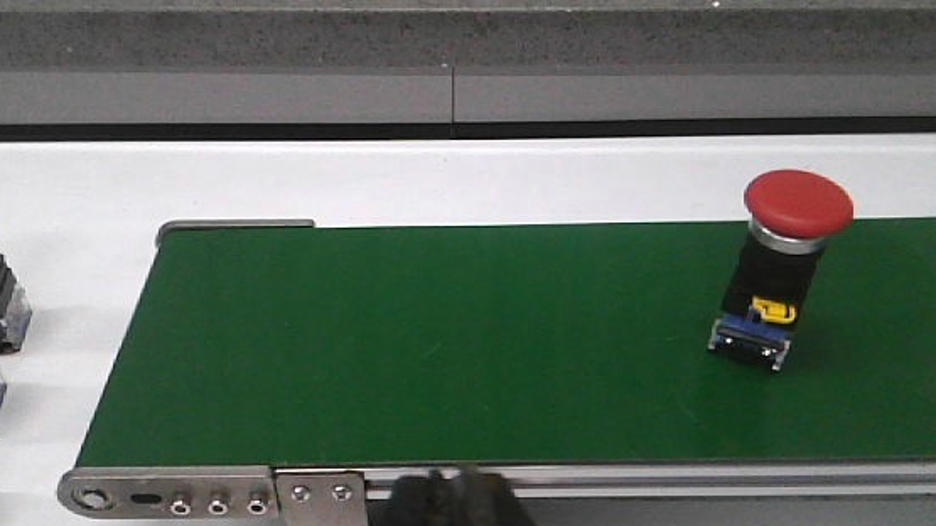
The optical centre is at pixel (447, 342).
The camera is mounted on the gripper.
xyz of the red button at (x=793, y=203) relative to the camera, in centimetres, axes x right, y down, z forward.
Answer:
(13.0, -5.2, 31.6)
